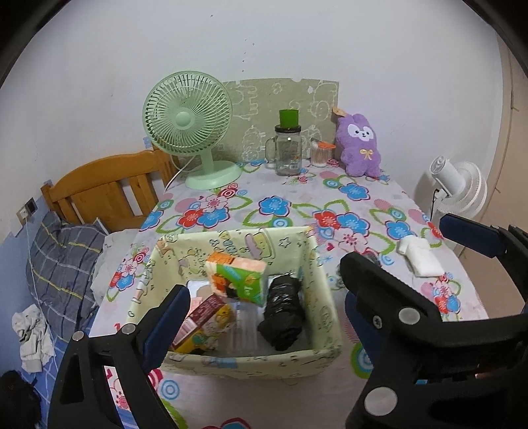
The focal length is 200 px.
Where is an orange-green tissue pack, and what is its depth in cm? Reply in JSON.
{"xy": [238, 277], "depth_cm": 21.7}
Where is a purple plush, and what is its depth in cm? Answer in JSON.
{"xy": [359, 145], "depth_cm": 51.2}
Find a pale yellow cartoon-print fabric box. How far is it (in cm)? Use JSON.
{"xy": [251, 360], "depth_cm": 12.6}
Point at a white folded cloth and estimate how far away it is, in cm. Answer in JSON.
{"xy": [420, 257], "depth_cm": 27.1}
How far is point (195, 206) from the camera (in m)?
0.47
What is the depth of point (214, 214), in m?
0.43
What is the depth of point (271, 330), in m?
0.19
